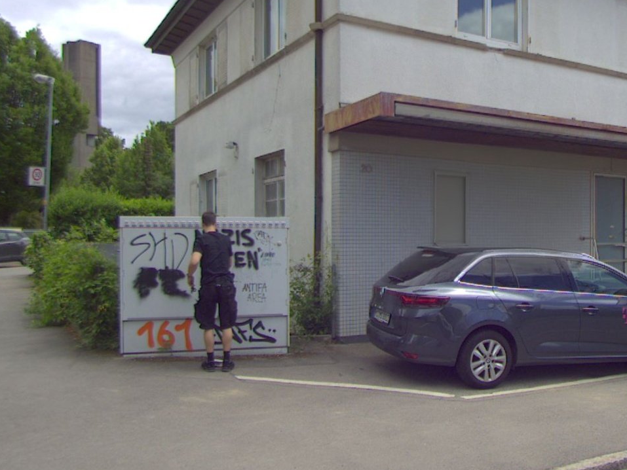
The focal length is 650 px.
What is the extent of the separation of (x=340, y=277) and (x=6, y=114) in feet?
92.9

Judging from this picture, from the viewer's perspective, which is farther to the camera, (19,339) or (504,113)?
(19,339)

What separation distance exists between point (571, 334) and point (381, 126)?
3612 millimetres

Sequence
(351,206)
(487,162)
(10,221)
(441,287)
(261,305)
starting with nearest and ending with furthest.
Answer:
(441,287) → (261,305) → (351,206) → (487,162) → (10,221)

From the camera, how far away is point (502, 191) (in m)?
10.2

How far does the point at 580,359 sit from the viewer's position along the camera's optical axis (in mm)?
7104

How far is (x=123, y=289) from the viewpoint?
316 inches

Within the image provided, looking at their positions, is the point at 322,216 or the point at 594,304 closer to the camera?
the point at 594,304

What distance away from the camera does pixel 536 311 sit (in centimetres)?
697

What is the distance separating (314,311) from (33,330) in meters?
4.36

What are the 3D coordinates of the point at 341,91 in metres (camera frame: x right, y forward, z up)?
(0.40, 9.07, 1.93)

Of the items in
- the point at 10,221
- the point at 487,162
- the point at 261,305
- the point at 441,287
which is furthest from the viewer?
the point at 10,221

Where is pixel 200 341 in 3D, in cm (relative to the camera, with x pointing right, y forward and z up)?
(-123, 738, -113)

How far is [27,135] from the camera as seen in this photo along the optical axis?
33727 millimetres

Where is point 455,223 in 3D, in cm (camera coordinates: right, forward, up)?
(222, 987, 17)

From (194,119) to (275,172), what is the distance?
4.85 metres

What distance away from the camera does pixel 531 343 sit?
694 centimetres

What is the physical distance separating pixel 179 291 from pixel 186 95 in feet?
29.9

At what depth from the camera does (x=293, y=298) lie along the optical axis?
29.8ft

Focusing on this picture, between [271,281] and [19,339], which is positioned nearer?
[271,281]

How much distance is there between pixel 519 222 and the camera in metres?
10.5

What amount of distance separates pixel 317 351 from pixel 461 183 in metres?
3.44

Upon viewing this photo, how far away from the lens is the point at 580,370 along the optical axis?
7540mm
